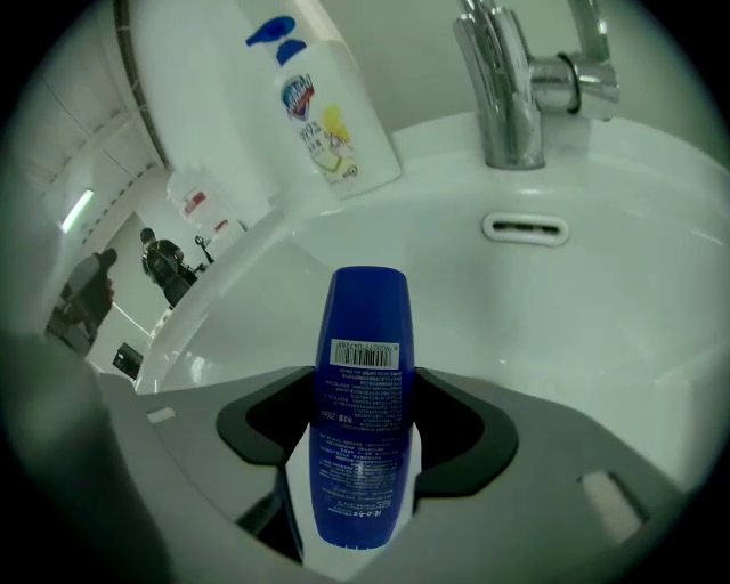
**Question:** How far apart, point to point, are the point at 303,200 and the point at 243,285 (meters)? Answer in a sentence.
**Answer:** The actual distance between the point at 303,200 and the point at 243,285 is close to 0.204 m.

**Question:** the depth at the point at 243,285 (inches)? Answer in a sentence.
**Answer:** The estimated depth of the point at 243,285 from the camera is 8.9 in.

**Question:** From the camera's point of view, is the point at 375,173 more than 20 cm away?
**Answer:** Nope.

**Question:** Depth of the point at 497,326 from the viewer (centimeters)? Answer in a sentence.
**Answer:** Measured from the camera, the point at 497,326 is 13.0 cm away.

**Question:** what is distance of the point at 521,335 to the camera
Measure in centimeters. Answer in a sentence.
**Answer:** Along the camera's viewing axis, the point at 521,335 is 11.8 cm out.

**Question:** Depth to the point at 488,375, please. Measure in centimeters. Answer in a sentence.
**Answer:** Looking through the camera, the point at 488,375 is about 13.3 cm away.

